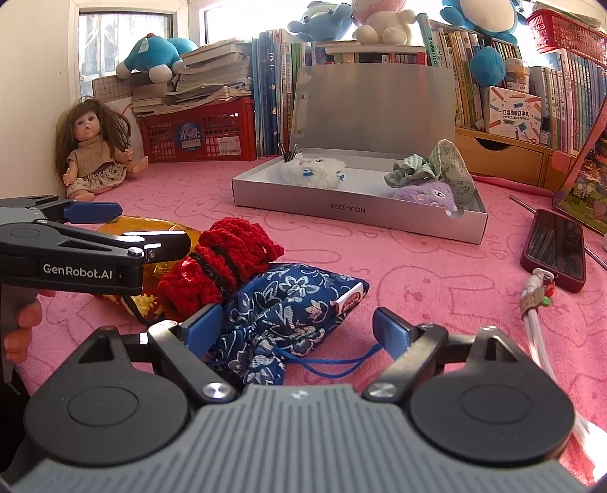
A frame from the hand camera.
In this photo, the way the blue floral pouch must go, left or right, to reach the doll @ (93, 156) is left.
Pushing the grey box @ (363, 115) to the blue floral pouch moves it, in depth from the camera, closer
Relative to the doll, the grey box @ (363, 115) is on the right in the image.
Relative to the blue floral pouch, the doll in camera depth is farther.
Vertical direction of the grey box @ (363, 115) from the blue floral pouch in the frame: up
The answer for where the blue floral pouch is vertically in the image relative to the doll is down.
